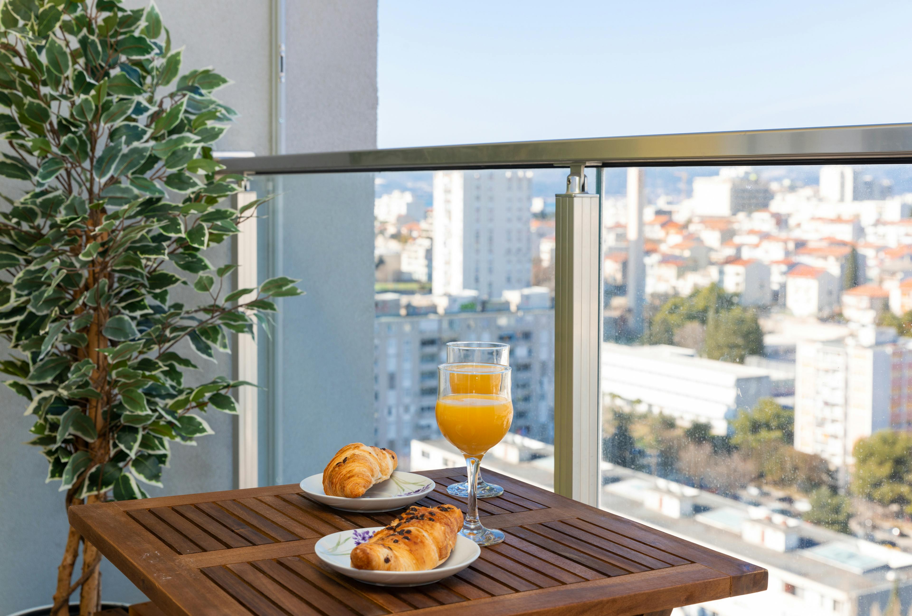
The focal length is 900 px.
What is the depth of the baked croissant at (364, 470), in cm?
95.9
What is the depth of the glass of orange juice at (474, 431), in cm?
89.8
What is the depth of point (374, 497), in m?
0.97
